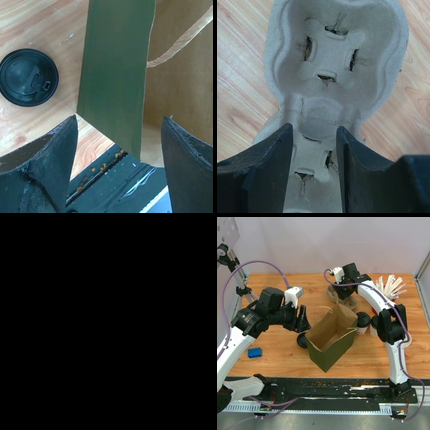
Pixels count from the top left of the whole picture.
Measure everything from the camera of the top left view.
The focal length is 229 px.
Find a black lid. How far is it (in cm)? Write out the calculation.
Location: (27, 77)
Opposite edges: (6, 56), (49, 99)
Size in pixels = sqrt((49 - 6)^2 + (99 - 56)^2) = 61 px
True size: about 9.2 cm
Depth = focal length * true size / size in pixels = 229 * 9.2 / 61 = 34.5 cm
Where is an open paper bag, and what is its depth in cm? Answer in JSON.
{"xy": [115, 44], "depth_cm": 23.7}
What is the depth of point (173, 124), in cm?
12.5
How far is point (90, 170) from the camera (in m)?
0.443
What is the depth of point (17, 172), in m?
0.062
